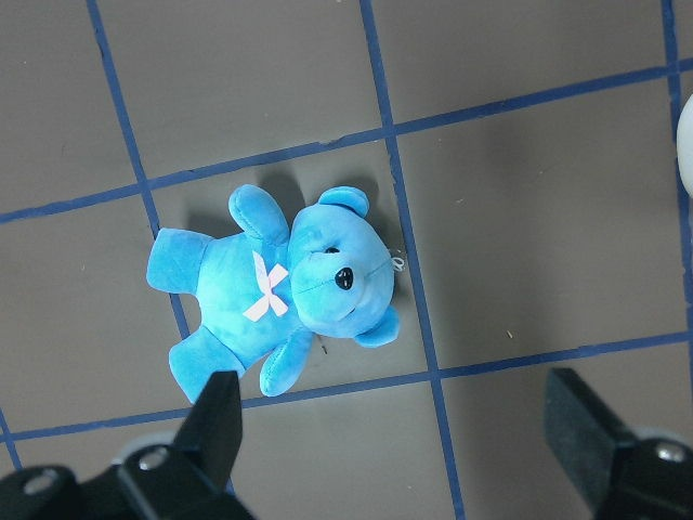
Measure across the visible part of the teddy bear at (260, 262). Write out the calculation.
True size ≈ 15.4 cm
Opposite edges: (230, 197), (306, 359)
Size in pixels = √((306 − 230)² + (359 − 197)²) = 179 px
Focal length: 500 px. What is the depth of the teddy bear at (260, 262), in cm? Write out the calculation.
Distance from the camera = focal length × true size / size in pixels = 500 × 15.4 / 179 = 43.0 cm
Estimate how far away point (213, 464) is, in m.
0.112
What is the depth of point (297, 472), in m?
0.507
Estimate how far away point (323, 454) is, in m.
0.501
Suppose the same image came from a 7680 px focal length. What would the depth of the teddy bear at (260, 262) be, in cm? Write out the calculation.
Distance from the camera = focal length × true size / size in pixels = 7680 × 15.4 / 179 = 660.7 cm
